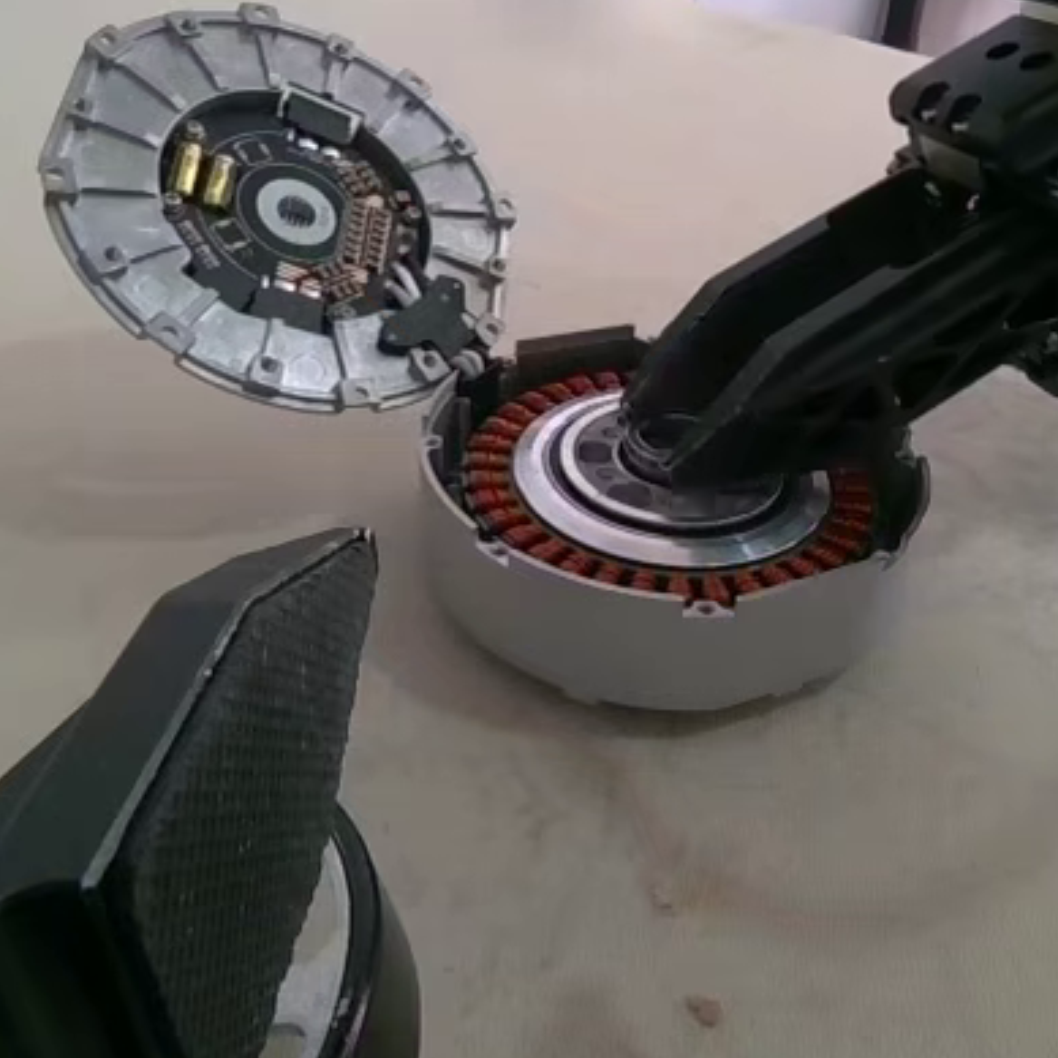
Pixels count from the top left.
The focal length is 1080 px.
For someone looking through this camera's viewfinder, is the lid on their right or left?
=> Left
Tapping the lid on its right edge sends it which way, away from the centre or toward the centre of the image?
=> Away from the centre
